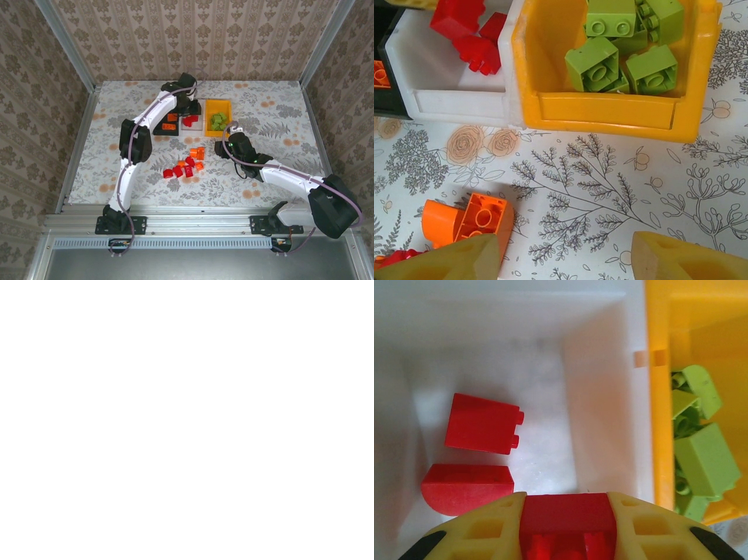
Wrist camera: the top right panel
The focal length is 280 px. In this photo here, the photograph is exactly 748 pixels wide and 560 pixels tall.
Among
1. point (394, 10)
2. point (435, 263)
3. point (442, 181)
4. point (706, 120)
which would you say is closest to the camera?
point (435, 263)

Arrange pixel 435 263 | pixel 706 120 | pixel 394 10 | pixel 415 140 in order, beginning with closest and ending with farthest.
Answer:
pixel 435 263 < pixel 706 120 < pixel 415 140 < pixel 394 10

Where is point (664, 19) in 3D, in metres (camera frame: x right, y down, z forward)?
(0.078, -0.092, 0.209)

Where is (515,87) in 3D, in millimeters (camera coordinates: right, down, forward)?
(-32, -38, 196)

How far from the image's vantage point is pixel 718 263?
6.9 centimetres

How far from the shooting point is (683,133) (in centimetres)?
16.9

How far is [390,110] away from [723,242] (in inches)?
11.51

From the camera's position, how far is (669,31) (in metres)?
0.219

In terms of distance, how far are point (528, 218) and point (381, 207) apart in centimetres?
15.3

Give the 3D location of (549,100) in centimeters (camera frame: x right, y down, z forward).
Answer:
(-0.8, -2.7, 19.4)

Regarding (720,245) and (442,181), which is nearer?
(720,245)

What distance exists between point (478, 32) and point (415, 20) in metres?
0.077

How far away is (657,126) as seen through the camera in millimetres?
174

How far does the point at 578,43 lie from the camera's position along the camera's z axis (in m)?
0.256

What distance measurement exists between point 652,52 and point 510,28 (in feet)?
0.331

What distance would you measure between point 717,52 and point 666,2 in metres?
0.057

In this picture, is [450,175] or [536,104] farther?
[450,175]

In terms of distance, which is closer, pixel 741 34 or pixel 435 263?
pixel 435 263

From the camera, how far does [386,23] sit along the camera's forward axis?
33.5cm

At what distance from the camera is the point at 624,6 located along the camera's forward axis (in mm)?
181

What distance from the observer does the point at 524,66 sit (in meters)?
0.187

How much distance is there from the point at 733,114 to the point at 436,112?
236mm

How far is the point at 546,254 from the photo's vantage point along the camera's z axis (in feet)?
0.643
